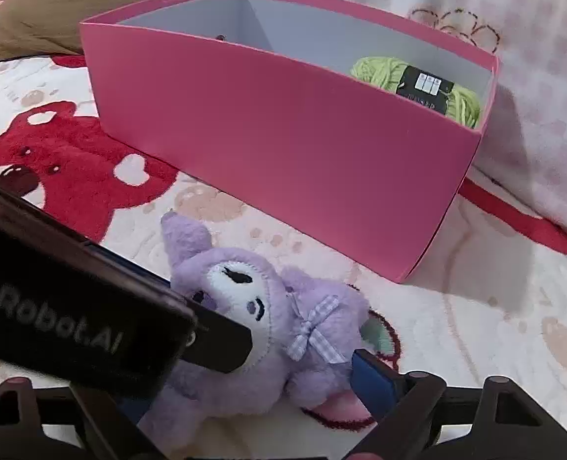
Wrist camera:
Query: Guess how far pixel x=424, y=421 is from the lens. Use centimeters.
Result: 6.7cm
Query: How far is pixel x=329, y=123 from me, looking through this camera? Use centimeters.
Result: 17.3cm
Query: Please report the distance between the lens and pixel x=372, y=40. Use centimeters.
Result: 31.4cm
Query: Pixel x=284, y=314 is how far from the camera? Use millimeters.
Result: 133mm
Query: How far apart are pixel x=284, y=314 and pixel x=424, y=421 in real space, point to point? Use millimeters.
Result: 73mm
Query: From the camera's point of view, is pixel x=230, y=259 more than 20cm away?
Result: no
